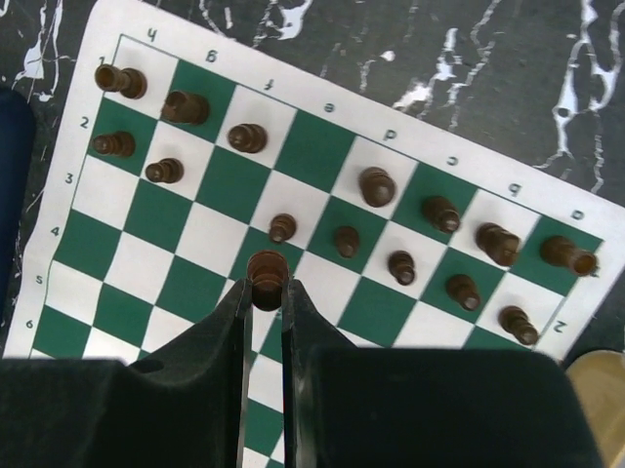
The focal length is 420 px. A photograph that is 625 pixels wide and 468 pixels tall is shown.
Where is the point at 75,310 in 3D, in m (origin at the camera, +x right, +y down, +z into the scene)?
(-0.161, 0.052, 0.277)

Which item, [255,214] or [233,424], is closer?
[233,424]

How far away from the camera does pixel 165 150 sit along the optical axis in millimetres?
250

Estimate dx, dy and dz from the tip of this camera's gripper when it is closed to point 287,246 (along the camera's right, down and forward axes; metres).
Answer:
(0.001, -0.012, 0.108)

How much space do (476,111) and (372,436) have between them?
23.4 centimetres

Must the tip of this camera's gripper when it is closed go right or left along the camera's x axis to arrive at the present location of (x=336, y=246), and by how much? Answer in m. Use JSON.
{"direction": "right", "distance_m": 0.029}

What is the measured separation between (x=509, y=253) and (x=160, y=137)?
0.662ft

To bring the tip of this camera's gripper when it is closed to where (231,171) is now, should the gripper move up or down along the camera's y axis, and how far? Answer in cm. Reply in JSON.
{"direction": "up", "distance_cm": 5.6}

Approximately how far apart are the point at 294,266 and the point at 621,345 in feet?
0.647

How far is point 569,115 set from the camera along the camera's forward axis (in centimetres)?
23.1

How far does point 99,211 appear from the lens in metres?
0.261

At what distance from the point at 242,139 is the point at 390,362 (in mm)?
190

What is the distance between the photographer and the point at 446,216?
213 millimetres

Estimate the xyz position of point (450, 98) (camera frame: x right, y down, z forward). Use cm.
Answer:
(7.4, -7.3, 23.4)

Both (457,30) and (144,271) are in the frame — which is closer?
(457,30)

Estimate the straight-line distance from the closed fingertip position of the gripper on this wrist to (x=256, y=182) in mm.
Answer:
114

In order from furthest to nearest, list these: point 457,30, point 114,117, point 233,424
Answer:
point 114,117, point 457,30, point 233,424

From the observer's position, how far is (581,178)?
237 millimetres

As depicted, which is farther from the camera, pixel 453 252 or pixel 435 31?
pixel 453 252

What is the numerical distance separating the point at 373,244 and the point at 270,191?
0.223 ft

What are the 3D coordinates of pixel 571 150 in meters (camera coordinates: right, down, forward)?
(0.139, -0.045, 0.234)

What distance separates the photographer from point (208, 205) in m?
0.255

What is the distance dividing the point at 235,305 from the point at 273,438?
210 millimetres

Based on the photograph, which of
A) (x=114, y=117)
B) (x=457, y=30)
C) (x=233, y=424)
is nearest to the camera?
(x=233, y=424)

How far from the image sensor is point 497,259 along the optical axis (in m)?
0.216

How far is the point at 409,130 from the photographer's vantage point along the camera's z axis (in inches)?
9.35

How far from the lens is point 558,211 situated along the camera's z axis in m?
0.240
